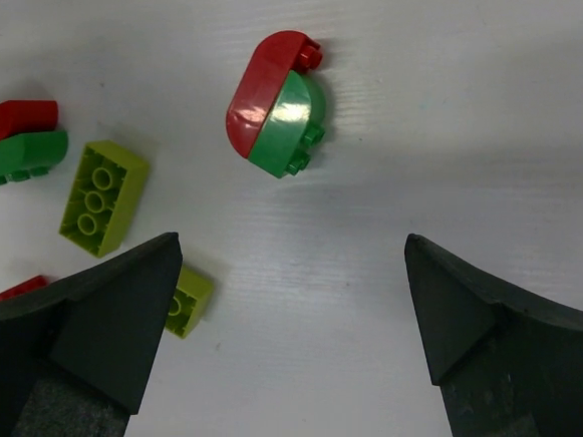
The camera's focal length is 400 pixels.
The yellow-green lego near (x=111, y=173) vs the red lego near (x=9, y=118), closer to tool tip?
closer: the yellow-green lego
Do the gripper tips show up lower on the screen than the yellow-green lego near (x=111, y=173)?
yes
